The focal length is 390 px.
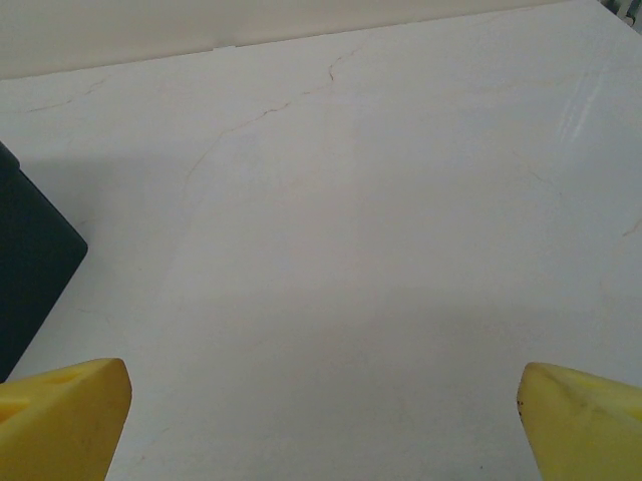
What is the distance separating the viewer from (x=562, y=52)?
300 mm

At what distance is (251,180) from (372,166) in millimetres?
76

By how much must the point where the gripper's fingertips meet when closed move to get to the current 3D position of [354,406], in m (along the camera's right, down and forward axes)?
(0.013, 0.032, 0.061)

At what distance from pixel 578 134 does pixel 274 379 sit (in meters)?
0.230

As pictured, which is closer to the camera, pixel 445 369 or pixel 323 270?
pixel 445 369

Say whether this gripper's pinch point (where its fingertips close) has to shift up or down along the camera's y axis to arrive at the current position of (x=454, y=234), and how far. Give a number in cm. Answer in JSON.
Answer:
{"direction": "up", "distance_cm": 3.6}

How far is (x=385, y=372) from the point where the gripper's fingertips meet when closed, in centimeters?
7.6

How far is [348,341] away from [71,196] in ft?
0.689

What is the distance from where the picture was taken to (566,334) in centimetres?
16.3

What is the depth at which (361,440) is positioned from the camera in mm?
147

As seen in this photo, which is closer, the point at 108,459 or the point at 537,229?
the point at 108,459

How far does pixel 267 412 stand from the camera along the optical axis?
0.516 ft

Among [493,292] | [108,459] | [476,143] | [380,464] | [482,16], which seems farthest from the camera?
[482,16]

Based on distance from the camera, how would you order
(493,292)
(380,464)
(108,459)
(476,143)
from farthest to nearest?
1. (476,143)
2. (493,292)
3. (380,464)
4. (108,459)

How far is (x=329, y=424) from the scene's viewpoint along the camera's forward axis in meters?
0.152

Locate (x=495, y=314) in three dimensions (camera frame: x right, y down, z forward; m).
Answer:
(0.078, 0.033, 0.173)

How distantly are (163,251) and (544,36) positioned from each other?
1.107 feet

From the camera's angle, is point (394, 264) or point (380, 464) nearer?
point (380, 464)

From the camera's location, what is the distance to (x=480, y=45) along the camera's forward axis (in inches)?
12.65

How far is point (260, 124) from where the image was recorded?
0.285 metres

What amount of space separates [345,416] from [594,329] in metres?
0.110

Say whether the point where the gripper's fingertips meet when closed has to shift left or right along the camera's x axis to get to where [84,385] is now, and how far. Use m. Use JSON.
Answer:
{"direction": "left", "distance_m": 0.049}

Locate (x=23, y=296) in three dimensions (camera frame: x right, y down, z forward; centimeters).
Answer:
(-14.2, 2.8, 18.7)

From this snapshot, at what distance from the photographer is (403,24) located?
0.385 m

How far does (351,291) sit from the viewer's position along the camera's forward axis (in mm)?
189

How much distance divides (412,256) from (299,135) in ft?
0.409

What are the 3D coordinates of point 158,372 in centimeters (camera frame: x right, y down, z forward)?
(-7.1, 5.9, 17.4)
